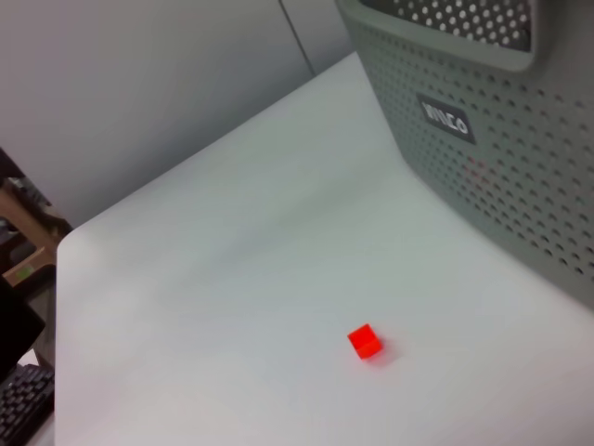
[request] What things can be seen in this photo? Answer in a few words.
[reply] A block, a perforated basket, a table and part of a keyboard
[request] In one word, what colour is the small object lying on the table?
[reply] Red
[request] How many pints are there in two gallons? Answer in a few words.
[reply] Sixteen pints
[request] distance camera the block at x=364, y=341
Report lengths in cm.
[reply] around 34.2 cm
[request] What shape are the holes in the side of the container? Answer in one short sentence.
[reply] The holes are small and round.
